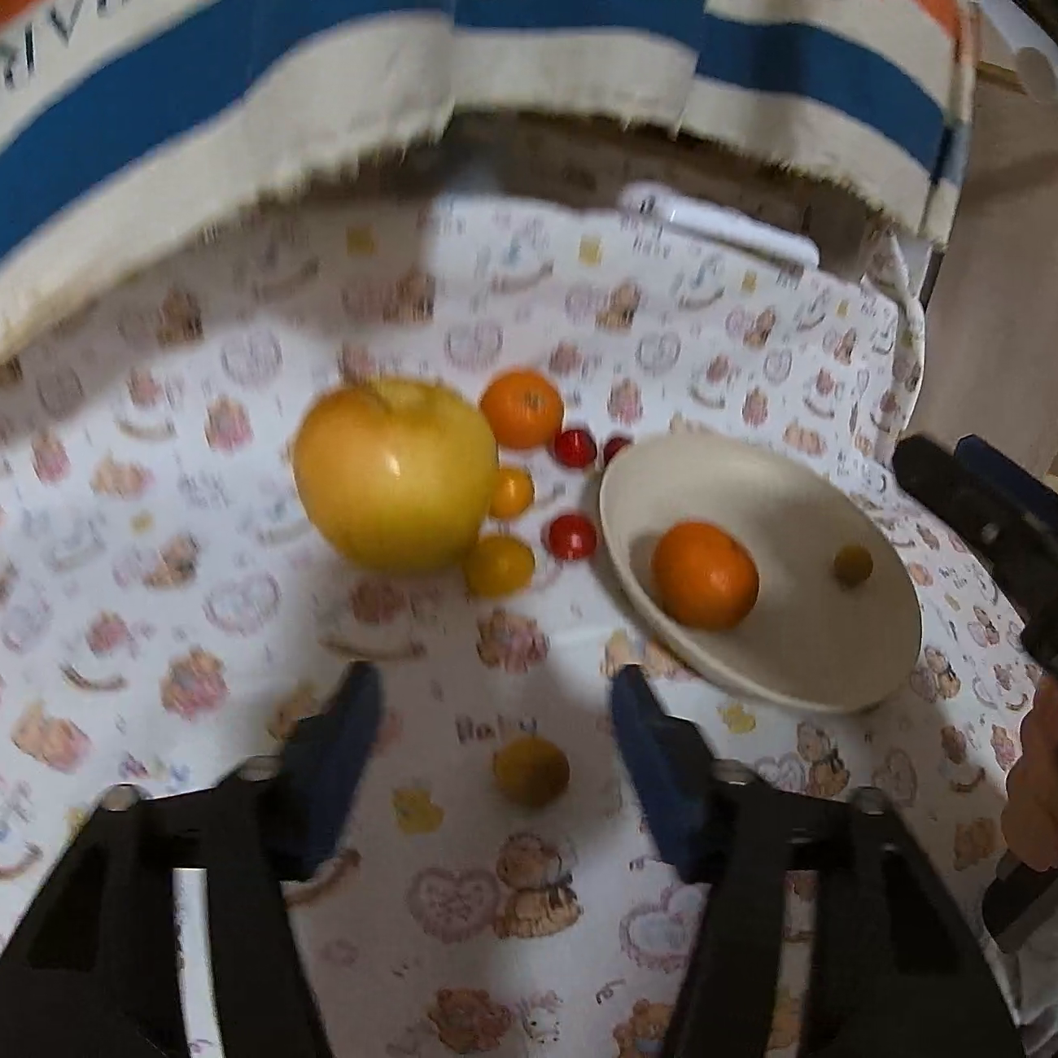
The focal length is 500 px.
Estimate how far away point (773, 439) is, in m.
0.372
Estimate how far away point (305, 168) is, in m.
0.119
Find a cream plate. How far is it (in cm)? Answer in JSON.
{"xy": [810, 488], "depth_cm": 27.5}
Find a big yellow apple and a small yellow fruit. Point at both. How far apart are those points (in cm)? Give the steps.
Big yellow apple: at (396, 473), depth: about 18.0 cm
Small yellow fruit: at (852, 565), depth: about 23.1 cm
Gap in the image plane: about 24.4 cm
Depth gap = 23.1 - 18.0 = 5.1 cm
Total distance = sqrt(gap in the image plane^2 + depth gap^2) = sqrt(24.4^2 + 5.1^2) = 24.9 cm
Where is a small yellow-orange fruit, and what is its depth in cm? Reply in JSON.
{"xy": [530, 772], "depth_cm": 14.6}
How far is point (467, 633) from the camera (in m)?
0.204
